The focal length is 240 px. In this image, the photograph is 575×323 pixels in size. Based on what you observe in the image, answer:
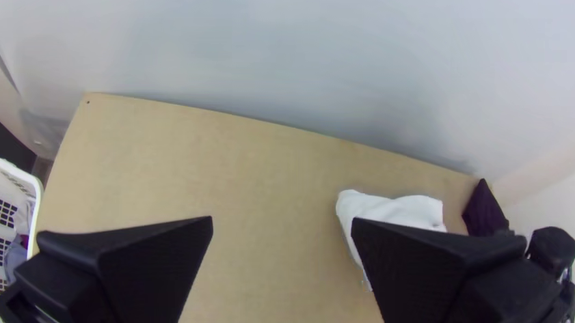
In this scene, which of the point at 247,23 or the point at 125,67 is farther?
the point at 125,67

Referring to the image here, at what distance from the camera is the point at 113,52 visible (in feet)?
0.98

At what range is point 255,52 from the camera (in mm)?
335

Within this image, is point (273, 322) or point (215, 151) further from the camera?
point (215, 151)

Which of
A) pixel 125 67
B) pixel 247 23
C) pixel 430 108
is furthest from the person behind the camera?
pixel 430 108

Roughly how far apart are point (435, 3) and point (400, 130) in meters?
0.32

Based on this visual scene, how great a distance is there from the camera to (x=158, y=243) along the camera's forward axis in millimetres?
62

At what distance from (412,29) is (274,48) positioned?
0.21 metres

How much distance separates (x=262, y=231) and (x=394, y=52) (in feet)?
1.16

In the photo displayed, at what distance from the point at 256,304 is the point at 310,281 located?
0.10 metres

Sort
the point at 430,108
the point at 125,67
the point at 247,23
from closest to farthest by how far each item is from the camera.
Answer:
the point at 247,23
the point at 125,67
the point at 430,108

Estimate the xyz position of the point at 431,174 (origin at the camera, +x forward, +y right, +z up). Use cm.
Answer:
(51.4, 36.1, -3.2)

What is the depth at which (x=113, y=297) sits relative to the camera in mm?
38

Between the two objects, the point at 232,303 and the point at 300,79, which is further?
the point at 300,79

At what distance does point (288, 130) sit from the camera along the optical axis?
453 mm

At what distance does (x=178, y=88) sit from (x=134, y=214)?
0.790ft

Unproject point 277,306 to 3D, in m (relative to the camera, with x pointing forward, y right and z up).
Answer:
(0.319, -0.014, -0.227)

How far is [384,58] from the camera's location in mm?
328

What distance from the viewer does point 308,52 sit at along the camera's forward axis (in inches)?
13.07

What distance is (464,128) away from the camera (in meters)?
0.46

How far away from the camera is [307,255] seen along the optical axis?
1.197ft

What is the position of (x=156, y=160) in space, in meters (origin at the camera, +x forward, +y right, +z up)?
(0.363, -0.225, 0.003)

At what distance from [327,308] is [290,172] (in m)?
0.25
